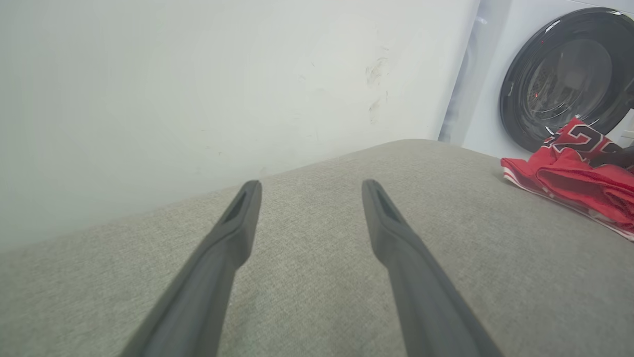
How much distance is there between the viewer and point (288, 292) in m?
0.162

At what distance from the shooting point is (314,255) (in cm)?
19.2

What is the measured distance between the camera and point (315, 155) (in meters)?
0.616

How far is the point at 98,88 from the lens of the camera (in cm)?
31.4

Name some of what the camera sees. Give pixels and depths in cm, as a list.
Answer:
- pale wall (198, 94): 39.5 cm
- jersey (587, 183): 27.4 cm
- white front-loading washing machine (566, 69): 72.5 cm

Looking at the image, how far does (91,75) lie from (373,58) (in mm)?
540

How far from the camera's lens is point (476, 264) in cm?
19.5

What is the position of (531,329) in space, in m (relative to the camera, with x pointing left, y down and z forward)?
(-0.130, 0.091, 0.150)

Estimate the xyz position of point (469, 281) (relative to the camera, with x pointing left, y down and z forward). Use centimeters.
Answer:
(-10.8, 7.3, 17.9)

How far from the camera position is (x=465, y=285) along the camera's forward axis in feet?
0.575

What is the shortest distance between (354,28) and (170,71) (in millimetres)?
382

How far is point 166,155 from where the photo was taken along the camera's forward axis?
399mm

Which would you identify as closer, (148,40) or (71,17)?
(71,17)

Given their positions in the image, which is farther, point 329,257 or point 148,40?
point 148,40

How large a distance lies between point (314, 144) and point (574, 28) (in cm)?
81.8

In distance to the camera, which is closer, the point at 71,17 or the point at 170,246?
the point at 170,246

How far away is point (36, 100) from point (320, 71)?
1.438ft

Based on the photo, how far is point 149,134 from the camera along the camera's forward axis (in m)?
0.372
